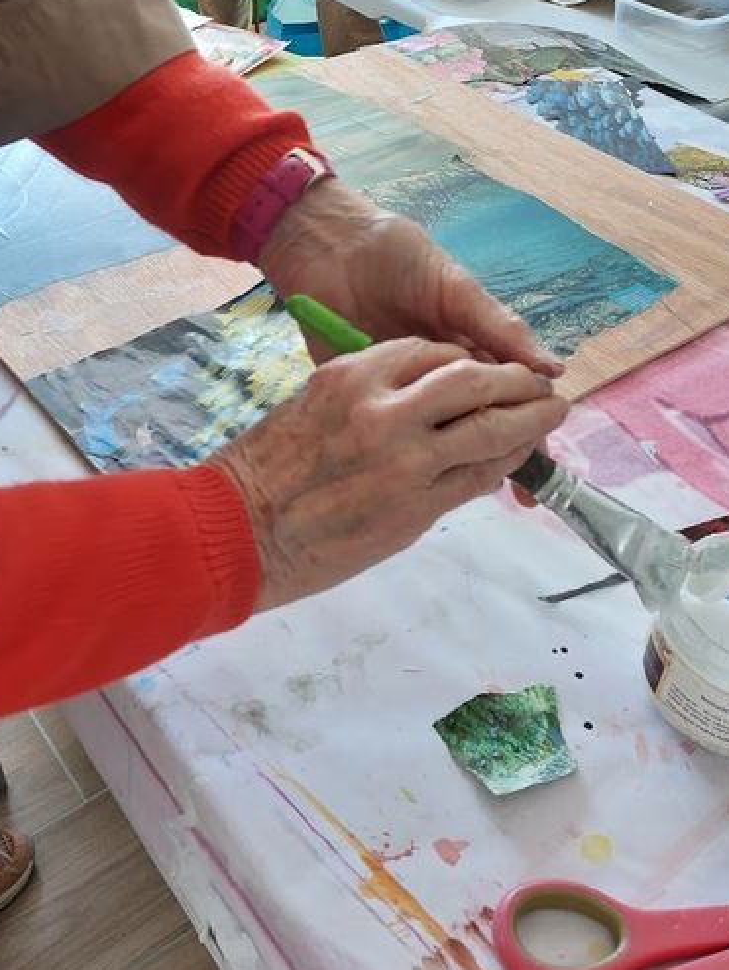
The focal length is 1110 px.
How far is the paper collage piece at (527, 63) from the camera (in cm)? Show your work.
Edges: (392, 48), (641, 70)
Actual span ≈ 27.1 cm
Span in the image = √((641 - 392)² + (70 - 48)²) = 250 px
Distance = focal length · actual span / span in the image = 1110 · 27.1 / 250 = 120.3 cm
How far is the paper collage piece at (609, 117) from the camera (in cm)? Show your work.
Edges: (525, 94), (673, 169)
Actual span ≈ 16.4 cm
Span in the image = √((673 - 525)² + (169 - 94)²) = 166 px
Distance = focal length · actual span / span in the image = 1110 · 16.4 / 166 = 109.7 cm
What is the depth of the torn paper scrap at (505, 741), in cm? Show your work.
Edges: (435, 732), (557, 698)
Actual span ≈ 6.2 cm
Span in the image = √((557 - 435)² + (732 - 698)²) = 127 px
Distance = focal length · actual span / span in the image = 1110 · 6.2 / 127 = 54.2 cm
